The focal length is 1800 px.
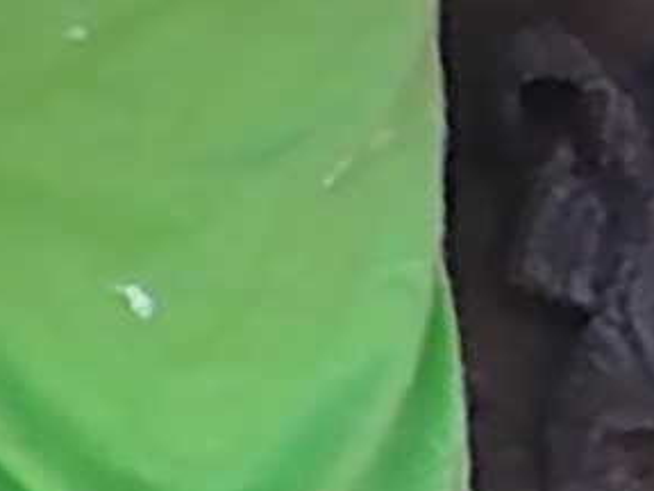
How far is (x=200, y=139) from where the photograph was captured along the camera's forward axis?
0.775ft

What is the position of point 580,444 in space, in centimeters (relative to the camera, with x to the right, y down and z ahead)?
(5.7, 4.5, 41.1)

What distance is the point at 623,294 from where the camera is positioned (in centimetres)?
43.4

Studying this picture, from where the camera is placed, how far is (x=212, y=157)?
0.238 m

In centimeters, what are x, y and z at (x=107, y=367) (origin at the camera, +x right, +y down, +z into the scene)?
(-3.1, 1.7, 25.3)

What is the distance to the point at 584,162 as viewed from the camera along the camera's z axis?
1.483 ft

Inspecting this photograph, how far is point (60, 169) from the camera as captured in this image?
24.1 cm

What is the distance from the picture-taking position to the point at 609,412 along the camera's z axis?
1.360 ft

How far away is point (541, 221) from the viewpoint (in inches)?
17.20

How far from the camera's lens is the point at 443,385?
27.3 cm

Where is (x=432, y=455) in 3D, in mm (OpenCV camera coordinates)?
(16, 31, 268)

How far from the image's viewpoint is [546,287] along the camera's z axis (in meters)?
0.434
